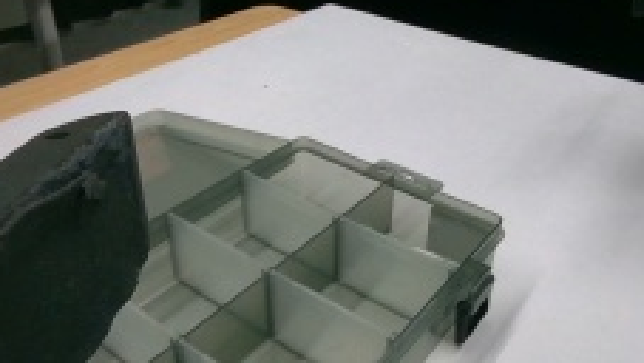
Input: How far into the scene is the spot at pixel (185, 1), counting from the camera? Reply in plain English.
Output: The spot at pixel (185, 1) appears at a camera distance of 289.4 cm.
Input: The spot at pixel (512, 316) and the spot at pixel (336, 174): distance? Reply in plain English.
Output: Measured in 3D, the distance from the spot at pixel (512, 316) to the spot at pixel (336, 174) is 12.3 cm.
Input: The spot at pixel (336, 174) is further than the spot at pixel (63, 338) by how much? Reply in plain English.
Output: The camera's distance to the spot at pixel (336, 174) is greater than its distance to the spot at pixel (63, 338) by 27.4 cm.
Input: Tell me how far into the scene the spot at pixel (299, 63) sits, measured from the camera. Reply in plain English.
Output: From the lens, the spot at pixel (299, 63) is about 56.8 cm away.
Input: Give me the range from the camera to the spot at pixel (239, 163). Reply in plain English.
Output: By my estimate, the spot at pixel (239, 163) is 38.8 cm from the camera.
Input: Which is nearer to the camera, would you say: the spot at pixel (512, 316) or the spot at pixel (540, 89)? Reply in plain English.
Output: Of the two, the spot at pixel (512, 316) and the spot at pixel (540, 89), the one nearest the camera is the spot at pixel (512, 316).
